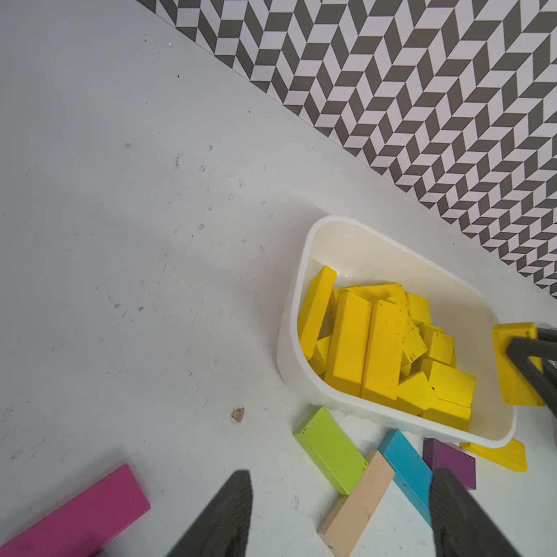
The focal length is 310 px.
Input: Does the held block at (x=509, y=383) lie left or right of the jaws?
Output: Right
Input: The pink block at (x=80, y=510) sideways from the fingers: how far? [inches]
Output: 5.3 inches left
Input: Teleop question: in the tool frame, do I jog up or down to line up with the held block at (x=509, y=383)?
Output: Down
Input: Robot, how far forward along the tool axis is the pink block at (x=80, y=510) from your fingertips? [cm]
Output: Around 4.1 centimeters
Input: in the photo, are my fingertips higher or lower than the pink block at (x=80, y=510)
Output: Higher
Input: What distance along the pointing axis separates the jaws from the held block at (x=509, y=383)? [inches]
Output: Around 5.1 inches
